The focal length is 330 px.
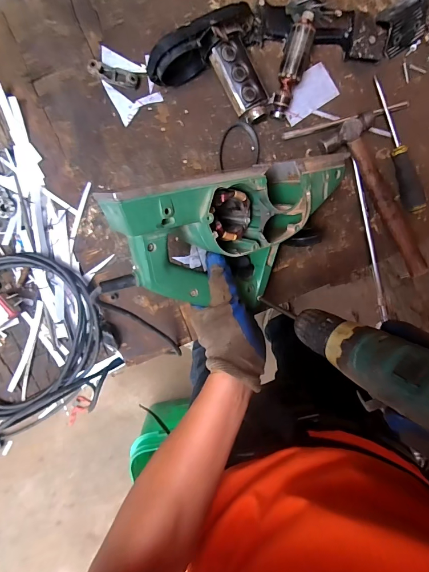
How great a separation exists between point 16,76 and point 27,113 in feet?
0.146

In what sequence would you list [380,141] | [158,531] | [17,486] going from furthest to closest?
[17,486] > [380,141] > [158,531]

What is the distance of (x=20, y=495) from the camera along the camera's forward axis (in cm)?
132.0

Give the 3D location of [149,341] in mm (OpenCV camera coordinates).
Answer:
(-93, 79, 471)

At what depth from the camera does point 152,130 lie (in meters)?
0.433

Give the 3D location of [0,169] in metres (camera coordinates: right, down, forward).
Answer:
(-0.272, -0.147, 0.415)

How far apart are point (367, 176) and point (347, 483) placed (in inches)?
14.78

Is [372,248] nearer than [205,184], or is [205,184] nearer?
[205,184]

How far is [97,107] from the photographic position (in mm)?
421

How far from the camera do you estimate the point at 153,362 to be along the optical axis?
132.1 centimetres

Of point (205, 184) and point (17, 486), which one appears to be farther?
point (17, 486)

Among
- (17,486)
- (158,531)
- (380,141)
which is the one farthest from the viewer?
(17,486)

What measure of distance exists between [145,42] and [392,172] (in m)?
0.380

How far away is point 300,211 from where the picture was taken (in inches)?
14.55

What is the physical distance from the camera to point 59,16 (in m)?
0.404

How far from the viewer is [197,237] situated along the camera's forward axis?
342 millimetres

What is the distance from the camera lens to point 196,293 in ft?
1.159

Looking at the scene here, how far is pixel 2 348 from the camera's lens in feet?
1.440

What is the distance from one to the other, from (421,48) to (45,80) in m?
0.512

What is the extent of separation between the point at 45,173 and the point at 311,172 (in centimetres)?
32.7

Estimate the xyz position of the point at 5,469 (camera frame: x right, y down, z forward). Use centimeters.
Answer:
(-82.6, 72.5, 129.2)

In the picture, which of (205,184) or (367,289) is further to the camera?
(367,289)

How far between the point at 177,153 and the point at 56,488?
1.470 m
